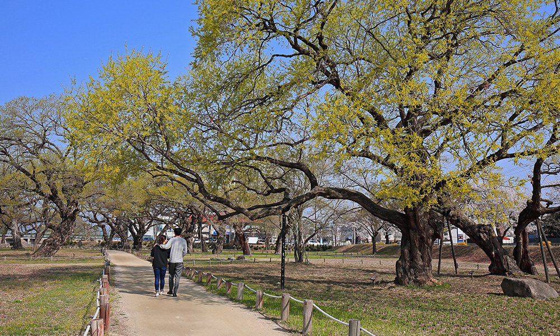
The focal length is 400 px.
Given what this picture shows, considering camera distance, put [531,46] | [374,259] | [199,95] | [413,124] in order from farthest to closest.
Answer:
[374,259] → [199,95] → [413,124] → [531,46]

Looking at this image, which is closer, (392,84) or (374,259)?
(392,84)

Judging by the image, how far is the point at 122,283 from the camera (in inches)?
603

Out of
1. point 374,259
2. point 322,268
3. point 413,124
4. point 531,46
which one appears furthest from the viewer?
point 374,259

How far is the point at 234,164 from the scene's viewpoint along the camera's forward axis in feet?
50.5

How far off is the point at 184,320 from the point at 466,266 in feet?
89.6

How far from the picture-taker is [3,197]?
32.7m

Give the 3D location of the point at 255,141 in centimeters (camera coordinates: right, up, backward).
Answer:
(-95, 99, -1527)

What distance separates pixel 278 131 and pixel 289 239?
1792 inches

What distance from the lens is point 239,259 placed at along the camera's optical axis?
114 feet

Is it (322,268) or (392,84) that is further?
(322,268)

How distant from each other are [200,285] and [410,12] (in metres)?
12.6

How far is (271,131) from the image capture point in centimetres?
1546

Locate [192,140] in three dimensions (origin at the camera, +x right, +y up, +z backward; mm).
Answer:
(-3617, 1121, -16547)

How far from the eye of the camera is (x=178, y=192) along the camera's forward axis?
3588 centimetres

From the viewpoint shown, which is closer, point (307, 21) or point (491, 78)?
point (491, 78)

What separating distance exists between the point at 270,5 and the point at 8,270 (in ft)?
65.8

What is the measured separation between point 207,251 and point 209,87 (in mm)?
40203

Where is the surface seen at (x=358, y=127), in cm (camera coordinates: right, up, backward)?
(238, 121, -1213)

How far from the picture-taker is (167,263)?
1202 cm

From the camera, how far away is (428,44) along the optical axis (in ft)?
46.2

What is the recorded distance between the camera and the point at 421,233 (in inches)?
588

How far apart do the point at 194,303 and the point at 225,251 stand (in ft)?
156
